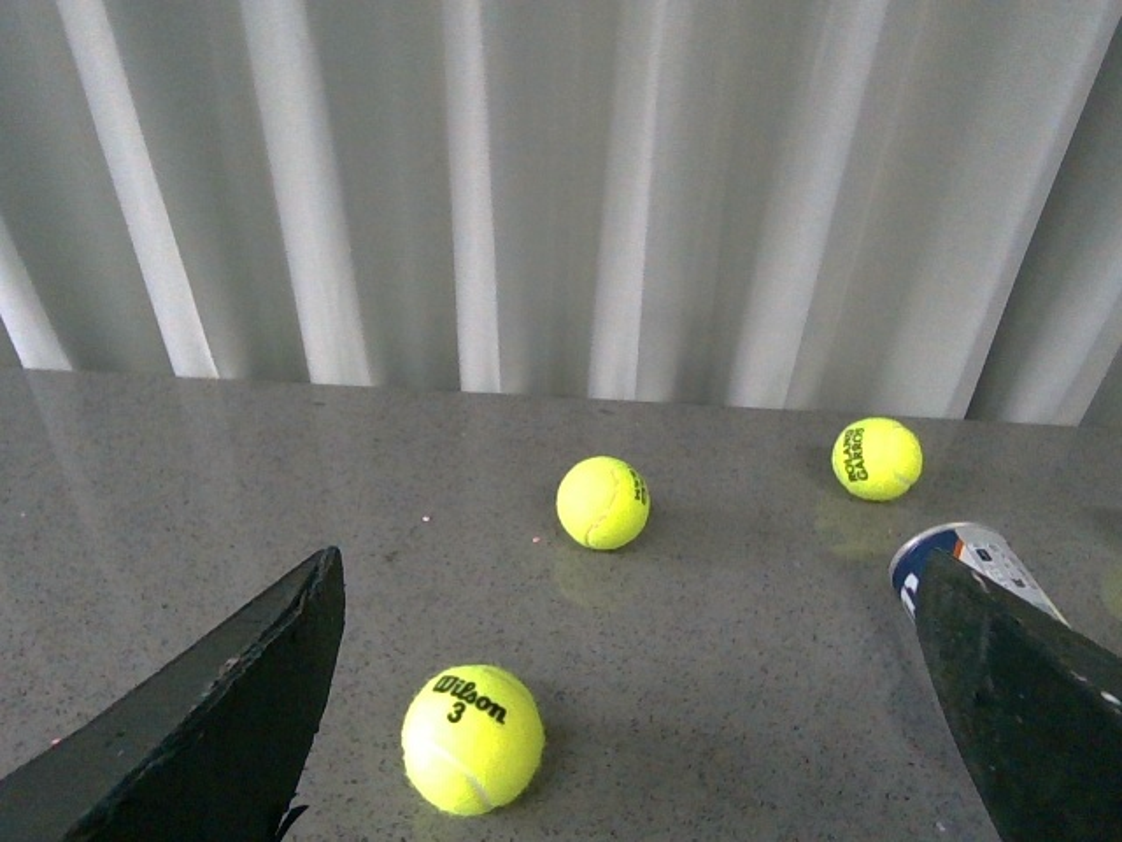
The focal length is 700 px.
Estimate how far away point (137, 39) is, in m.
0.541
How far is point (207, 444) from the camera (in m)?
0.607
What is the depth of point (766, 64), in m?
0.559
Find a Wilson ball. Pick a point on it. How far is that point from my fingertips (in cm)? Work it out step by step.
Where the fingertips would meet: at (621, 578), depth ≈ 10.2 cm
Wilson ball: at (470, 739), depth ≈ 31.5 cm
Forward = object depth − fingertip depth = 31.5 − 10.2 = 21.3 cm
Right of the fingertips ≈ -5.0 cm
Down from the fingertips ≈ 11.8 cm
Straight-line distance = √(forward² + right² + down²) = √(21.3² + (-5.0)² + 11.8²) = 24.9 cm
